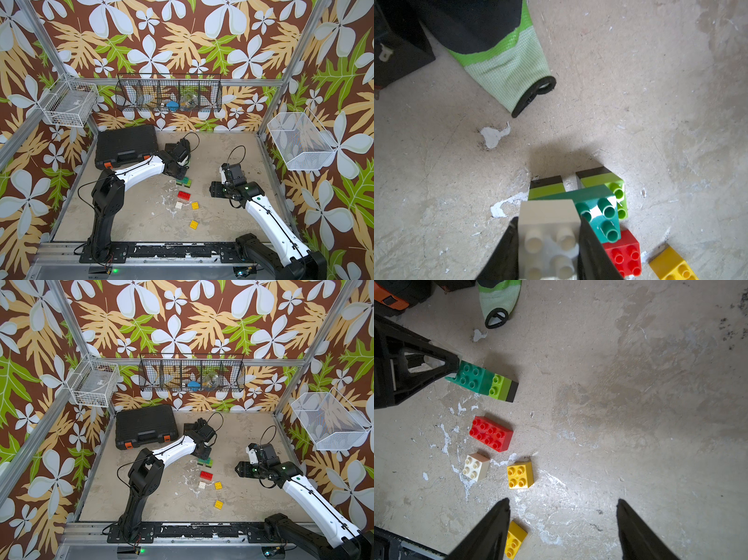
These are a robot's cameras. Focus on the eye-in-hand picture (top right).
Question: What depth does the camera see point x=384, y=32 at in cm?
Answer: 9.2

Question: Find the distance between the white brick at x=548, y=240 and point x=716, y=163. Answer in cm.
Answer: 20.9

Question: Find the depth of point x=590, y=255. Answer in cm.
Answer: 6.9

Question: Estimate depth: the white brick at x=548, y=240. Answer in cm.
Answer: 8.0

